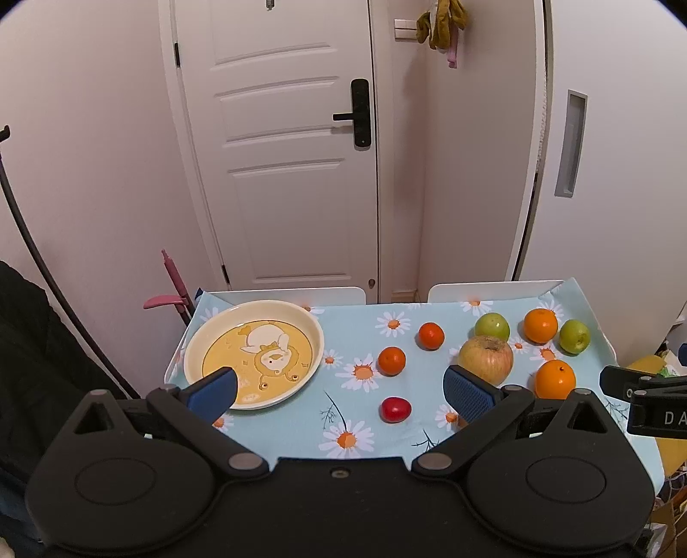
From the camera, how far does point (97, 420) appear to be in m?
0.07

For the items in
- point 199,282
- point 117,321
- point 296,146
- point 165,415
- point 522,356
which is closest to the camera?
point 165,415

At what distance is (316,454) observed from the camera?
336 millimetres

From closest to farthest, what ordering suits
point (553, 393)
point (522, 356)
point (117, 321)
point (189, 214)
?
1. point (553, 393)
2. point (522, 356)
3. point (117, 321)
4. point (189, 214)

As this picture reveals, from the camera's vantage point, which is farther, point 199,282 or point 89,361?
point 199,282

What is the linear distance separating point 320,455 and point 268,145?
3.916 feet

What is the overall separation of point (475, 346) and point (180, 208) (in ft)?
4.20

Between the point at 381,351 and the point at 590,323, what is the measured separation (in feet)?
1.17

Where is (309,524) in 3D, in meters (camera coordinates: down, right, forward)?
(0.039, -0.005, 0.045)

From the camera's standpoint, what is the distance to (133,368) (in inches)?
34.74

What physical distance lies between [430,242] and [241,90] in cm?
98.5

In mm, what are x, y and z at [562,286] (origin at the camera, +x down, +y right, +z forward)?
(-18, 403, 481)

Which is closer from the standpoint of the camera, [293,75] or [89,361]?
[89,361]

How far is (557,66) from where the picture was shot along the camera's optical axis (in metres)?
0.32

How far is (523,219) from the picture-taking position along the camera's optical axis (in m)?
0.51

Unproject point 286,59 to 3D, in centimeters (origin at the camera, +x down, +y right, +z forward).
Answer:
(-89.8, -20.4, 95.7)

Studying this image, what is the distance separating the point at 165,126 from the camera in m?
1.02

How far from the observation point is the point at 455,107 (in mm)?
732

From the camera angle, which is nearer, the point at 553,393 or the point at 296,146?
the point at 553,393

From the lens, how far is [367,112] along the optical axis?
1076mm

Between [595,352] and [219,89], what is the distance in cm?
142.7

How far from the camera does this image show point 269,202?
52.65 inches

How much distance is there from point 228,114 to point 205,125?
0.382ft
